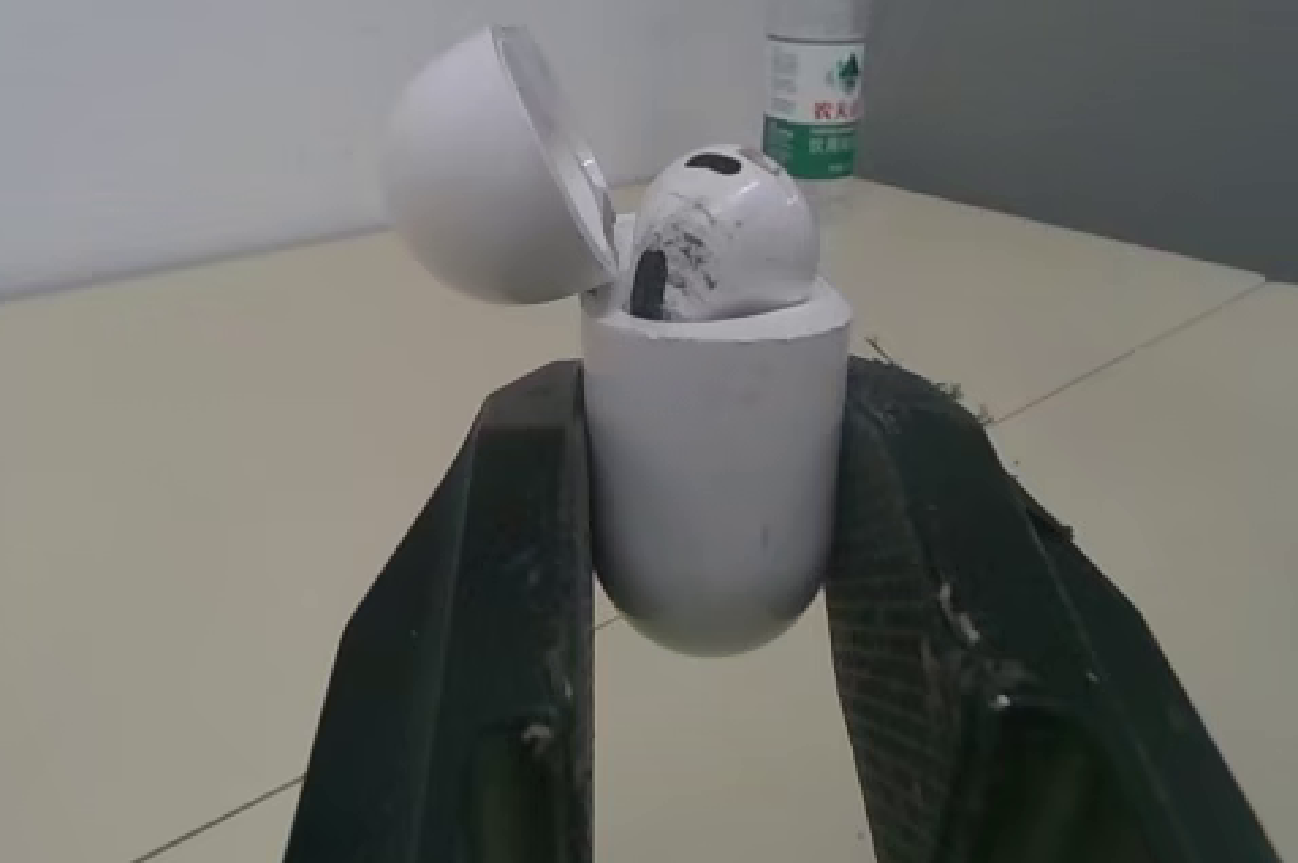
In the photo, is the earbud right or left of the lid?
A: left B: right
B
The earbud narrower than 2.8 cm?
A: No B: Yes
B
